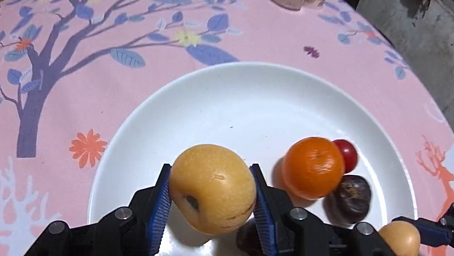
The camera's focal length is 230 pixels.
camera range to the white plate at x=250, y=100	199 mm.
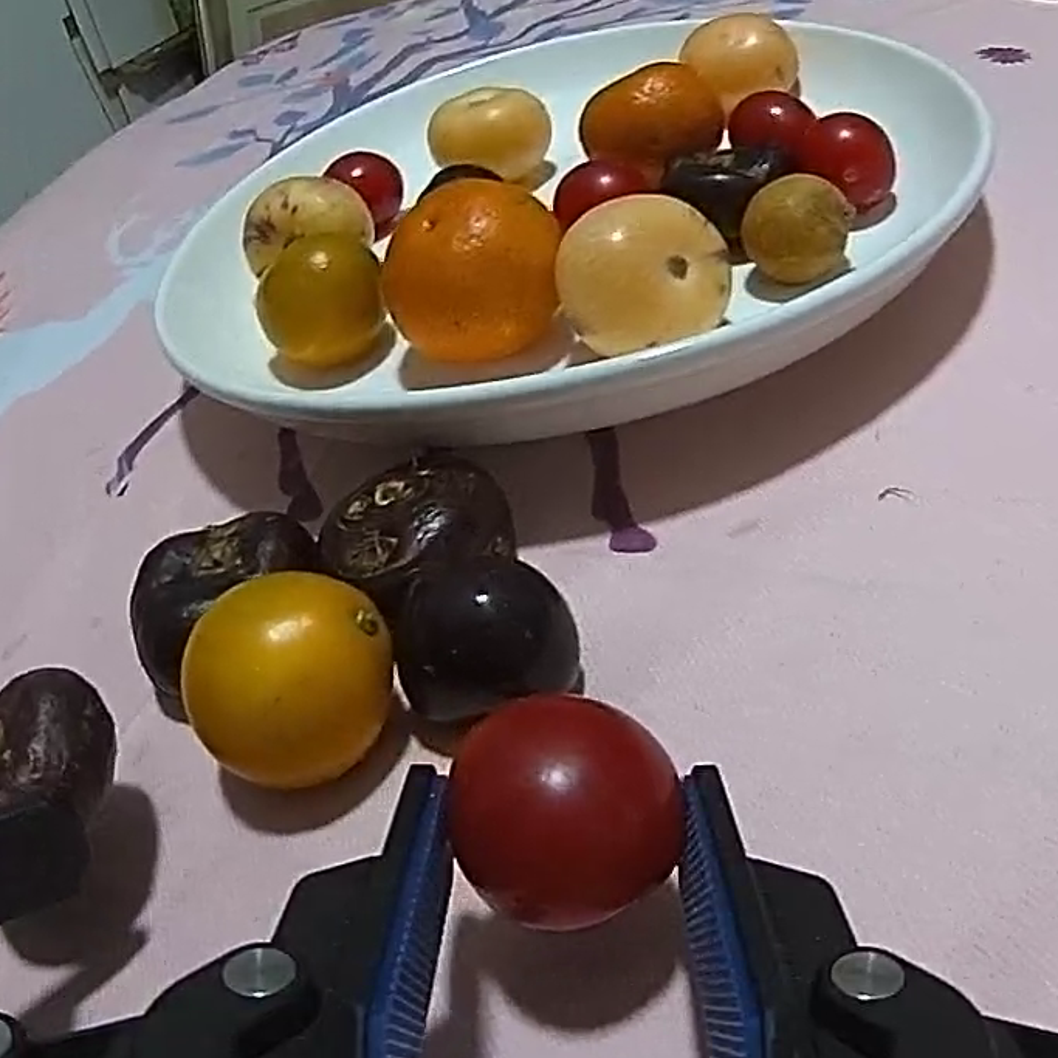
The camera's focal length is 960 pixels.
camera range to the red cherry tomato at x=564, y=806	109 mm.
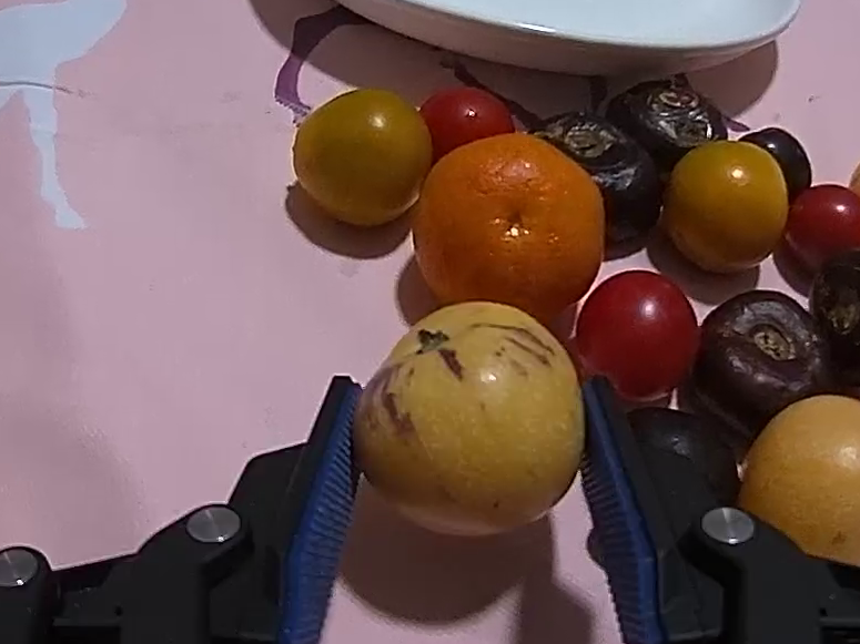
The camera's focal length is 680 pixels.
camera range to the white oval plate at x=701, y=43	219 mm.
